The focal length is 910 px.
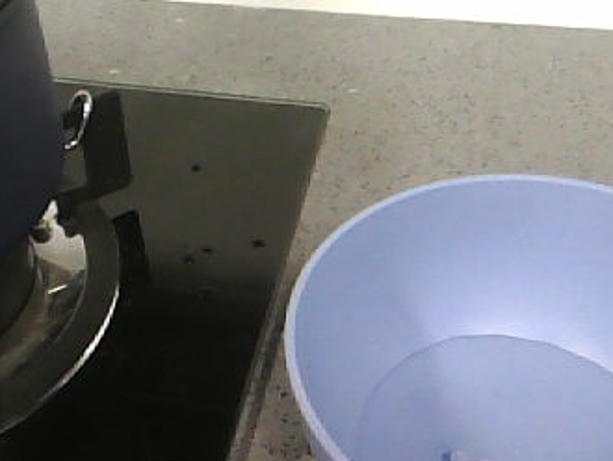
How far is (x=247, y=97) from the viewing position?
1.586 ft

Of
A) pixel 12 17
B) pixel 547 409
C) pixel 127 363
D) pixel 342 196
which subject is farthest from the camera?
pixel 342 196

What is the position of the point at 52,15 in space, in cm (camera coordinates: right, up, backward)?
(-15.6, 13.2, -56.1)

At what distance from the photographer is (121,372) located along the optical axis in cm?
34.1

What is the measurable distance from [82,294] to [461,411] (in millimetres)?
156

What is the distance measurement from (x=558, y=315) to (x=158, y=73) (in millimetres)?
272

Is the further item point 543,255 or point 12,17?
point 543,255

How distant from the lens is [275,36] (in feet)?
1.761

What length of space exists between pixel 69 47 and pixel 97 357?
0.250 meters

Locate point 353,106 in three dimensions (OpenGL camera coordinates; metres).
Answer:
(0.024, 0.064, -0.483)

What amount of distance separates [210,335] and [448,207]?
107mm

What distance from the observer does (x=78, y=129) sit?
0.367 meters

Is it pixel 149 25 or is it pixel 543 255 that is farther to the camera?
pixel 149 25

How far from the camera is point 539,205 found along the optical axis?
1.063 feet

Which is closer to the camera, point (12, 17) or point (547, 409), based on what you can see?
point (12, 17)

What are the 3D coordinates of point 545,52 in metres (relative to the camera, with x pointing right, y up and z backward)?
(0.129, 0.096, -0.516)

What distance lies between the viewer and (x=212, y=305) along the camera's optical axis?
0.369m

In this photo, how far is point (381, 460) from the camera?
310 mm

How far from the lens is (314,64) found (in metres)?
0.514

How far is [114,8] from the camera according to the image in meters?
0.565

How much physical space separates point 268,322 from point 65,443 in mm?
94

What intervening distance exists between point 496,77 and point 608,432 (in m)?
0.237

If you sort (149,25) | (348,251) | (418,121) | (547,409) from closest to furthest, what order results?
(348,251)
(547,409)
(418,121)
(149,25)
